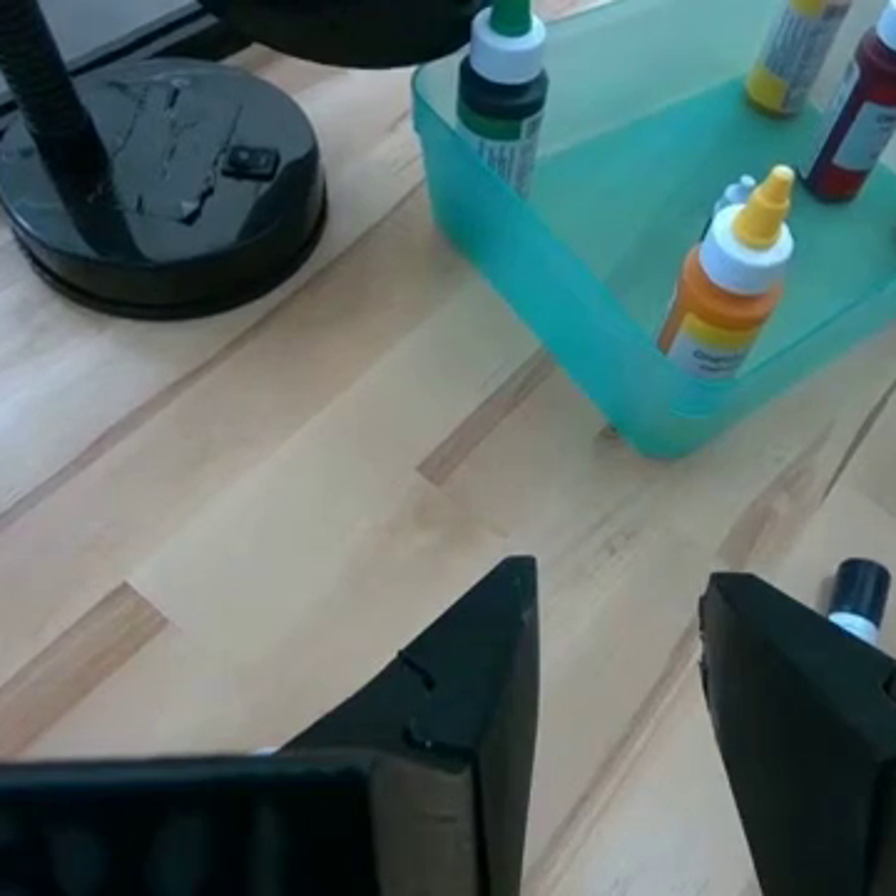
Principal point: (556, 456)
Operator: Roughly where is the dark red bottle relative to the camera, in centimetres? Use x right, y down, z forward for the axes and give x, y, z.
Robot: [14.5, -17.0, 34.8]
